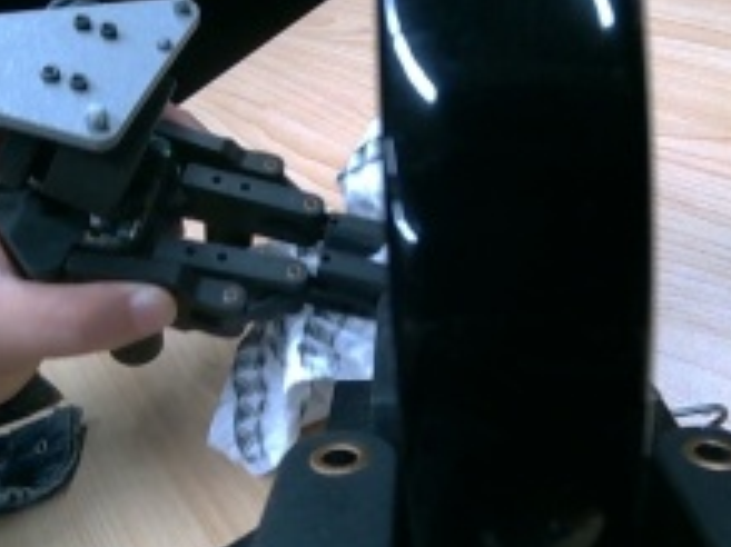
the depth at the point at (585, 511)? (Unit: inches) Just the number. 2.5
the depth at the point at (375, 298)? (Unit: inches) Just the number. 9.5
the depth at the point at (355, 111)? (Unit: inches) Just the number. 17.7
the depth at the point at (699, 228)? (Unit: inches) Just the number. 11.0
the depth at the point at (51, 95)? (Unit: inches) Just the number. 7.2
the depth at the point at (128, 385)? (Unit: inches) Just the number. 14.0
